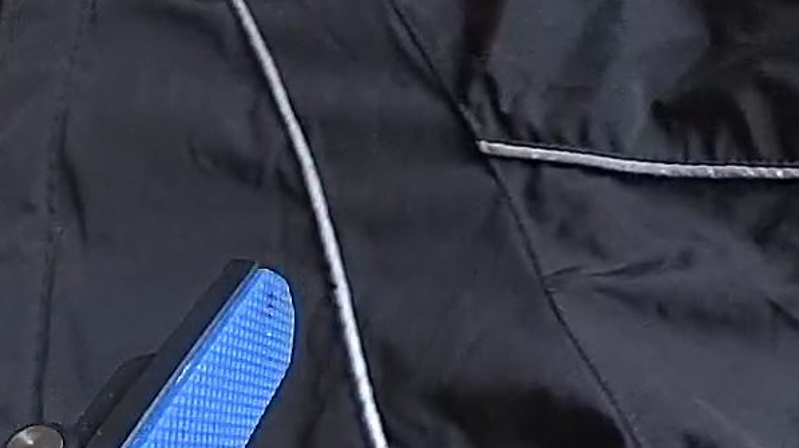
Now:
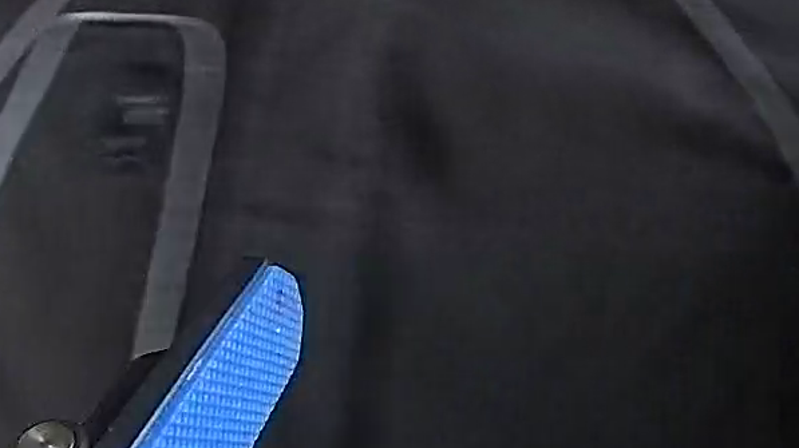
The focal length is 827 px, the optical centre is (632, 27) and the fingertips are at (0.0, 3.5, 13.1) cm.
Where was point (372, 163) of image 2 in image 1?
[47, 211]
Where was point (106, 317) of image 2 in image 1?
out of view
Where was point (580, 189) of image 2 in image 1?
[159, 225]
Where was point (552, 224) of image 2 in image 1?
[140, 258]
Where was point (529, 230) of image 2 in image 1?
[127, 265]
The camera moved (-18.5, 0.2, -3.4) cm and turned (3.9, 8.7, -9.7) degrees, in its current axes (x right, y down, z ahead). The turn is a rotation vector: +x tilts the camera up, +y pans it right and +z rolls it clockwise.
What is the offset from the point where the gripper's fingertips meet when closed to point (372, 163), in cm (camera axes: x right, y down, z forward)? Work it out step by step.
Same point in image 1: (47, 211)
Lens distortion: too large to triangulate
Depth by eye: about 24.1 cm
Right of the camera: about -8.0 cm
Down from the camera: about 4.1 cm
Offset = (right, down, depth) - fingertips = (-8.0, 4.1, 24.1) - (0.0, 3.5, 13.1) = (-8.0, 0.6, 11.0) cm
Would the fingertips close on that exact spot? no
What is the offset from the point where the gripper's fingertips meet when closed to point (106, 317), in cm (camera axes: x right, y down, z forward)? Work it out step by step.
Same point in image 1: out of view, so can't triangulate
Depth by eye: about 20.8 cm
Right of the camera: about -16.4 cm
Down from the camera: about 9.0 cm
Offset = (right, down, depth) - fingertips = (-16.4, 9.0, 20.8) - (0.0, 3.5, 13.1) = (-16.4, 5.5, 7.7) cm
Would the fingertips close on that exact spot? no
